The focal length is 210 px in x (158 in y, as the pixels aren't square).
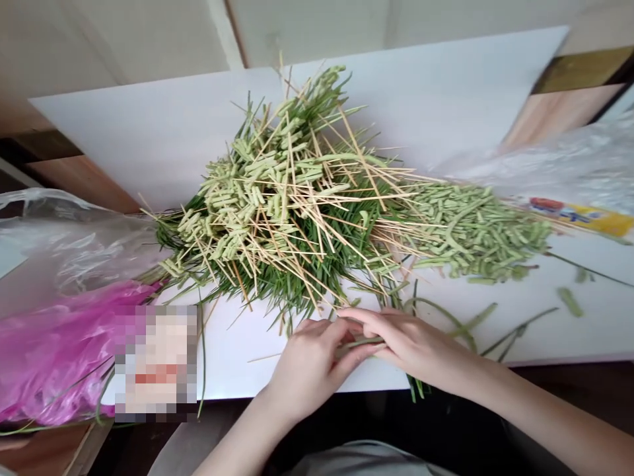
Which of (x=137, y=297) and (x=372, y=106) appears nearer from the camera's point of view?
(x=137, y=297)

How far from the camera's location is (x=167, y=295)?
0.390 m

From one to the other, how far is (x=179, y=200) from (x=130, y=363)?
2.469ft

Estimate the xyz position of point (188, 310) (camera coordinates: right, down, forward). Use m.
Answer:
(-0.228, 0.172, 0.357)

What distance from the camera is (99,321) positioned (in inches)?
12.07

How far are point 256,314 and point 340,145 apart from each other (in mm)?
451

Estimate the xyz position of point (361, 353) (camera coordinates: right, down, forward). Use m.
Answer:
(0.047, 0.164, 0.224)

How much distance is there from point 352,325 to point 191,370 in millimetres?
244

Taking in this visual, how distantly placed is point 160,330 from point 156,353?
4.5cm

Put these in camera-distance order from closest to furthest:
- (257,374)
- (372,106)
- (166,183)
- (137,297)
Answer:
(257,374) → (137,297) → (372,106) → (166,183)

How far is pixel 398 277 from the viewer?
38.1 cm

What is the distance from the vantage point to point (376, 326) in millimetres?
212

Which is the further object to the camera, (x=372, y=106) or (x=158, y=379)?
(x=372, y=106)

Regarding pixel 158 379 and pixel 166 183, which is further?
pixel 166 183

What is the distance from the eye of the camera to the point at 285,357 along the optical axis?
0.749 ft

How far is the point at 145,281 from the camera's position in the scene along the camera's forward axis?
40.7cm

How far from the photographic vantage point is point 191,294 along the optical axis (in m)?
0.373

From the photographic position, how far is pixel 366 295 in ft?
1.161

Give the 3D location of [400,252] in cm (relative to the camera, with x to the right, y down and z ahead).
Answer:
(16.5, 3.9, 42.8)

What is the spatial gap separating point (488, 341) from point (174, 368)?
0.430 metres

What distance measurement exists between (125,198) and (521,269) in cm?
94.2

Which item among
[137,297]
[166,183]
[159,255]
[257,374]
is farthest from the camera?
[166,183]

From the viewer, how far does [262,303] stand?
357 millimetres
